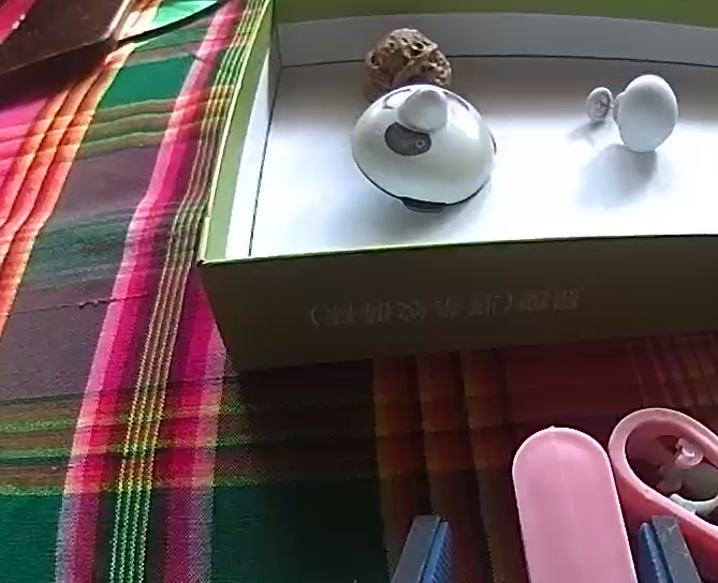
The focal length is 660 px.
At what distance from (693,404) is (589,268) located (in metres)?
0.04

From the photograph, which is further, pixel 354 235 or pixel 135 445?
pixel 354 235

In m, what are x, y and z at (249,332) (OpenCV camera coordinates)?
(-0.024, 0.009, 0.145)

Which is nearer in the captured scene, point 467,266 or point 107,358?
point 467,266

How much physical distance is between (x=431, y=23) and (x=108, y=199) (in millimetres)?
133

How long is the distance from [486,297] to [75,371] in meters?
0.11

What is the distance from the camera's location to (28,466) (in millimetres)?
147

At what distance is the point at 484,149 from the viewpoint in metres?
0.19

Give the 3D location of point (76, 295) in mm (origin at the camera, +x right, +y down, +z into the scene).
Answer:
(-84, -1, 184)

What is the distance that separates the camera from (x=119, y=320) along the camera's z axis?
0.17 meters

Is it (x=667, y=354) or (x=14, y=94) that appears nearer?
(x=667, y=354)

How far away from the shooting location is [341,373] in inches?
6.10

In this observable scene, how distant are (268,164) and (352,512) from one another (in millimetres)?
118

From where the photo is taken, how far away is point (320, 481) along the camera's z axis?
13.7cm

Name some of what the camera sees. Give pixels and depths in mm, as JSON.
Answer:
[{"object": "white dome", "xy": [423, 145], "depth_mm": 182}, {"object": "open pink earbud holder", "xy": [705, 488], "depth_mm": 113}, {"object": "white knob", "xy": [646, 113], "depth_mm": 191}, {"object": "walnut", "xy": [407, 59], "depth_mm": 204}, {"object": "pink oblong case", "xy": [582, 563], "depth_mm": 96}, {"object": "dark phone", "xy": [61, 32], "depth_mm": 290}]

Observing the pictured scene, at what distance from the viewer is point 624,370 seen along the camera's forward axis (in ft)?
0.48

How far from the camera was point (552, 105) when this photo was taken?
0.735 ft

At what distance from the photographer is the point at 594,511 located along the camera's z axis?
0.10 meters
